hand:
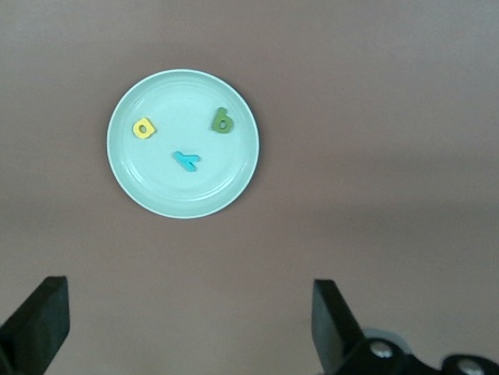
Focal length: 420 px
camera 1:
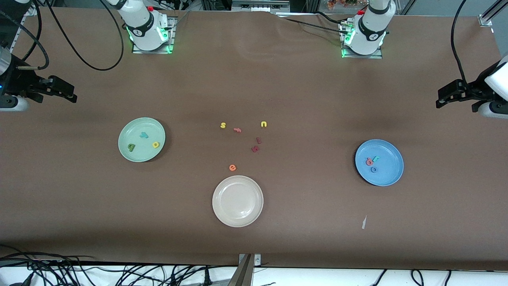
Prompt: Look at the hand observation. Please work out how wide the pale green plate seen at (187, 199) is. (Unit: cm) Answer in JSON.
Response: {"value_cm": 19.8}

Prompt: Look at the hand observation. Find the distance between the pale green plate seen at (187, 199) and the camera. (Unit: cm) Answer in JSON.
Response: {"value_cm": 57.1}

